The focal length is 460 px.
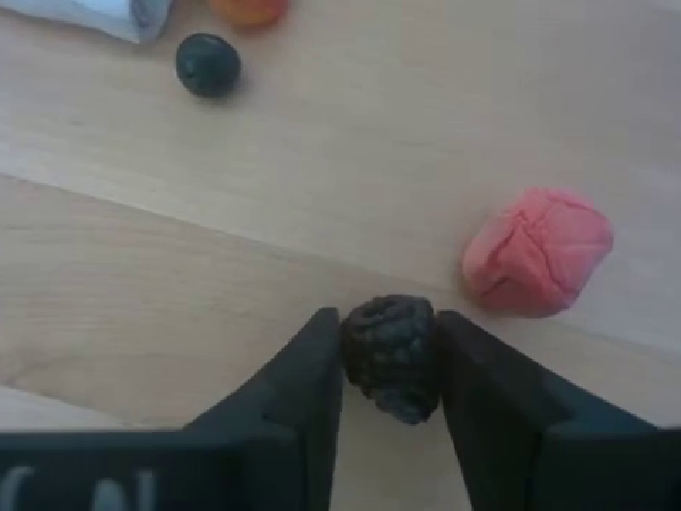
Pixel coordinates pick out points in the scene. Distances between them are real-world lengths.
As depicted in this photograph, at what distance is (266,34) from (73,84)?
52 millimetres

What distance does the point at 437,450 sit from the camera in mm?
108

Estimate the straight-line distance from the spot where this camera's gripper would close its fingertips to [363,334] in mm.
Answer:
15

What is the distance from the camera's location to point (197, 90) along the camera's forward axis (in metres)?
0.117

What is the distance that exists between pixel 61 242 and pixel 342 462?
0.286 feet

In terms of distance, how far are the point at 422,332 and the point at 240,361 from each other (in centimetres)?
4.5

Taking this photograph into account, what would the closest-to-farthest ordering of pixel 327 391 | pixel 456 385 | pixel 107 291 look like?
pixel 327 391, pixel 456 385, pixel 107 291

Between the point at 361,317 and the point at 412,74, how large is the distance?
2.63 inches

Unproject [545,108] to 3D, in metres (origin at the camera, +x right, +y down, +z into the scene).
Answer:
(0.054, -0.039, 0.120)

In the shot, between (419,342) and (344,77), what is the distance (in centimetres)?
7.2

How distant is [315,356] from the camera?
7.8 centimetres

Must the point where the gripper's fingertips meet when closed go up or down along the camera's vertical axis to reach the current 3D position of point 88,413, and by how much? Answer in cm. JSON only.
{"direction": "down", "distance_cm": 1.9}

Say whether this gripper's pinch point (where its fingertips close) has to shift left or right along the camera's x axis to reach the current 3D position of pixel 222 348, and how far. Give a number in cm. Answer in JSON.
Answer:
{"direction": "left", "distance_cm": 4.2}

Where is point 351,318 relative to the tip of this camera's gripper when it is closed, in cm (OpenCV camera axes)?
(-1.1, -0.4, -0.8)

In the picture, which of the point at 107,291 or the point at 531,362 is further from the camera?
the point at 107,291

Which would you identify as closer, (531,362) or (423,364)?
(531,362)

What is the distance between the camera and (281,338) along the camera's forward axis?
0.112m

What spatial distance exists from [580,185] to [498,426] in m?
0.073

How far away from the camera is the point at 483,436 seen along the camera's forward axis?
8.0 cm

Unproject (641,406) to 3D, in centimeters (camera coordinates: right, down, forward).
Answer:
(7.3, 3.7, 10.9)

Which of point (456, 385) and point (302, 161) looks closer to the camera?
point (456, 385)

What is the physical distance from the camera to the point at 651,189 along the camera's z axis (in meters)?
0.117

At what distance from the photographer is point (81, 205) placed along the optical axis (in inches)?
4.60

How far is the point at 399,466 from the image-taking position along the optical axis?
10.7cm

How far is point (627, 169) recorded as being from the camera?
0.117 m

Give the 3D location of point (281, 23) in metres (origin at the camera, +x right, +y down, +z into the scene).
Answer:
(-0.016, -0.063, 0.124)

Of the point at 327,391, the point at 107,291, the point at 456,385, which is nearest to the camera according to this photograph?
the point at 327,391
